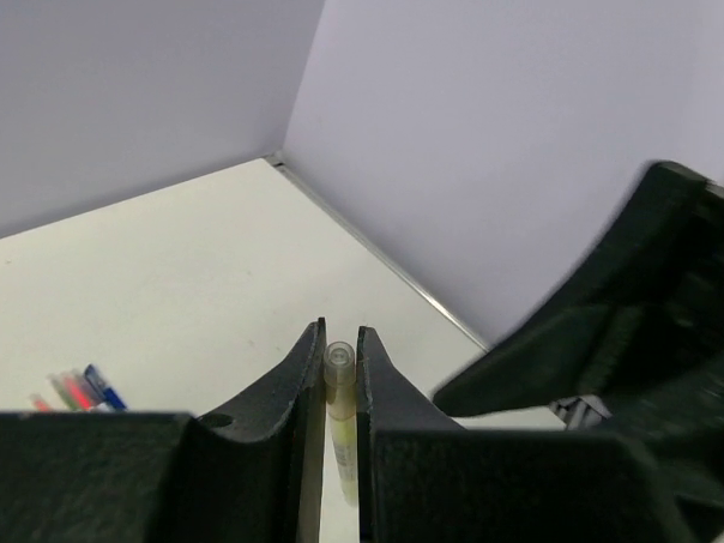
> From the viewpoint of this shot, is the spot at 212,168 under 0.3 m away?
No
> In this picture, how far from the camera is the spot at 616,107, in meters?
0.570
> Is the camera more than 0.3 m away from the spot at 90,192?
Yes
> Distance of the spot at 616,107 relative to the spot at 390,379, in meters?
0.605
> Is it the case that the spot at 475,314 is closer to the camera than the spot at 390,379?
No
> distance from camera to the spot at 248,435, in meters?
0.064
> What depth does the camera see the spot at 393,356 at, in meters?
0.687
